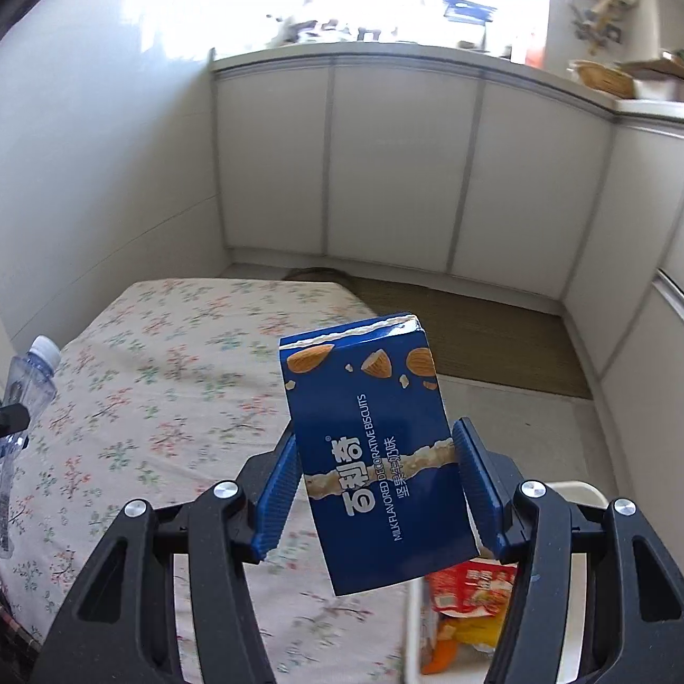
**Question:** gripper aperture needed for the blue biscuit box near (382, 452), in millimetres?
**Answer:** I'd say 52 millimetres.

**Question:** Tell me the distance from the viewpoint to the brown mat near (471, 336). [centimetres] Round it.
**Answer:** 90 centimetres or so.

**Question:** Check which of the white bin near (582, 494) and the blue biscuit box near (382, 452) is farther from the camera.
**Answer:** The white bin is the farther one.

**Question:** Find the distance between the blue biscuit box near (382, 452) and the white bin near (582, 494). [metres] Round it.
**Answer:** Looks like 0.31 metres.

